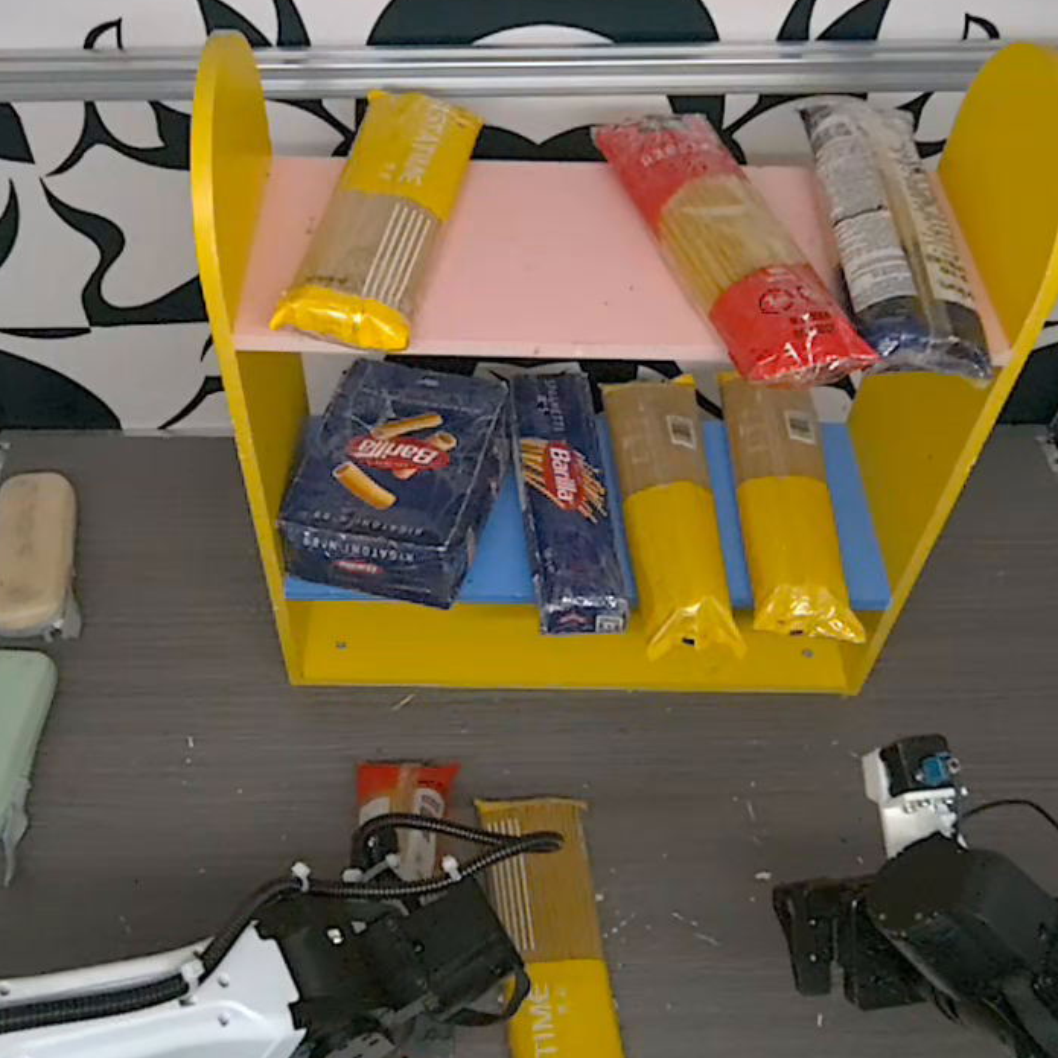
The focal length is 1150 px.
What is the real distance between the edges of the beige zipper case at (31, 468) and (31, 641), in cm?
18.1
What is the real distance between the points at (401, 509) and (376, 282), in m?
0.235
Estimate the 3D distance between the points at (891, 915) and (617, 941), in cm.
38.7
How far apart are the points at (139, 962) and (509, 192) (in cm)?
56.6
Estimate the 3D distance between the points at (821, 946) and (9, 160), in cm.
91.7
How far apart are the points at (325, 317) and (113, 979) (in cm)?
38.5
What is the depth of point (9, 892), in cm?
91.0
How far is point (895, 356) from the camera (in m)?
0.693
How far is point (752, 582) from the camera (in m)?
0.921
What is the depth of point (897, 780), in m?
0.646
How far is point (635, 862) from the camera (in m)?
0.924
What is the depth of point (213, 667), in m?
1.019
